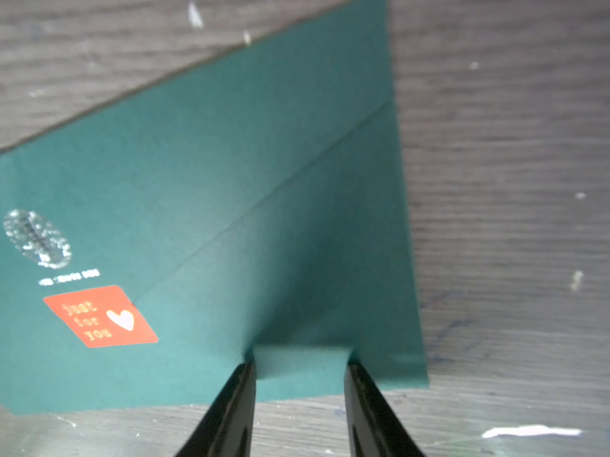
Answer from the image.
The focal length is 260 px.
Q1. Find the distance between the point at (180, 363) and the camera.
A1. The depth is 10.2 centimetres.

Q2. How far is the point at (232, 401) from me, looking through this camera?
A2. Maybe 7.4 centimetres.

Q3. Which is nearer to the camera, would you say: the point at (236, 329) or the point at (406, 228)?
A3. Going with the point at (406, 228).

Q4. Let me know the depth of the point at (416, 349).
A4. Maybe 8.4 centimetres.

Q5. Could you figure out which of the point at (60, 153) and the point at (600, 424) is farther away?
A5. The point at (600, 424) is more distant.

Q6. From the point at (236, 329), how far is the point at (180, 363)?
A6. Just about 3.4 centimetres.

